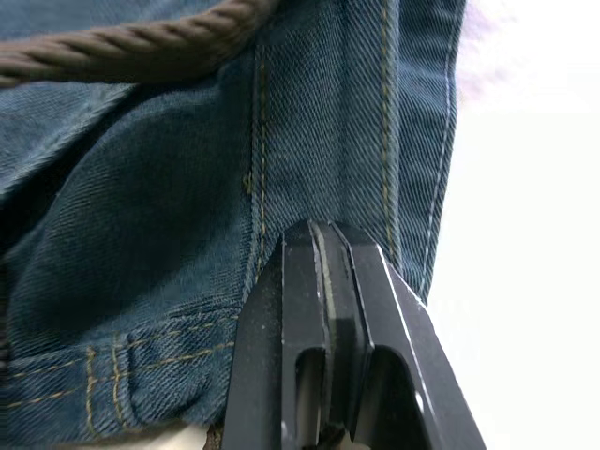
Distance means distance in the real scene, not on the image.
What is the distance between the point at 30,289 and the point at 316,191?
73 millimetres

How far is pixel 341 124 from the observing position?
0.10m

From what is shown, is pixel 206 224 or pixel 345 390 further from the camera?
pixel 206 224

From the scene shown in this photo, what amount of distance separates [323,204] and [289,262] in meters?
0.03

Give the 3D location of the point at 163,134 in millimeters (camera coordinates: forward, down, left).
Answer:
(96, -23, 36)

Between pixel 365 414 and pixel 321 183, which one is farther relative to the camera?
pixel 321 183

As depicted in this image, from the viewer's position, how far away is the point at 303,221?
0.09 meters

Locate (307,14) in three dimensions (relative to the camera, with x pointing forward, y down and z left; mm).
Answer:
(99, -56, -2)

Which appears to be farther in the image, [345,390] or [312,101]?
[312,101]

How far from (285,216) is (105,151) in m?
0.05

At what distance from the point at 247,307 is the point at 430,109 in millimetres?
77

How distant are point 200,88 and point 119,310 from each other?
6.2 cm

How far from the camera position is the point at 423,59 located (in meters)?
0.11

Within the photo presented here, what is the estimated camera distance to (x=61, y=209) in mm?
89

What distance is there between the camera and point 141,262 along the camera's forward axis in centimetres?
9.5

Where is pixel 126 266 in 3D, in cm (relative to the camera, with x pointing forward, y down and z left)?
(9.4, 1.1, 4.5)

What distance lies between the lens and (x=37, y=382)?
0.09 meters

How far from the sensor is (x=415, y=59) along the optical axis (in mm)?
112

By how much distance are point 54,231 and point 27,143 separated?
0.110ft

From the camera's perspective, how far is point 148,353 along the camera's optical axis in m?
0.09

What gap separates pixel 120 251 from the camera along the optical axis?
0.09 metres
